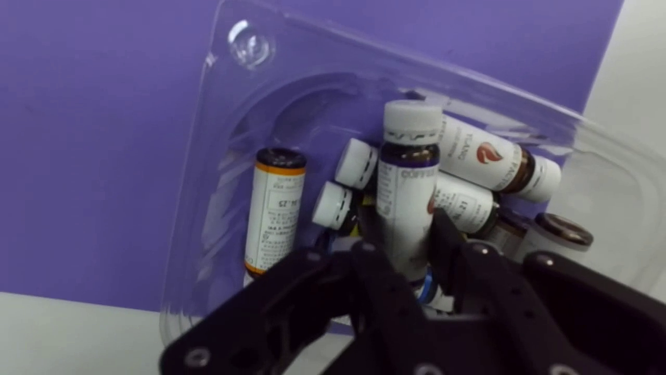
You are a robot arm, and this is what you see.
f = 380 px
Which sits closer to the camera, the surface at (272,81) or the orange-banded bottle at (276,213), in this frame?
surface at (272,81)
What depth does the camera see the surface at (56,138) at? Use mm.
190
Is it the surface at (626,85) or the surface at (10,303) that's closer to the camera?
surface at (626,85)
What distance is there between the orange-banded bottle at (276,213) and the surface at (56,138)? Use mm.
117
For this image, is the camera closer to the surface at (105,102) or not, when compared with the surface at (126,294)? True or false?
True.
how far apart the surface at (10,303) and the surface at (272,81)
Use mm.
224
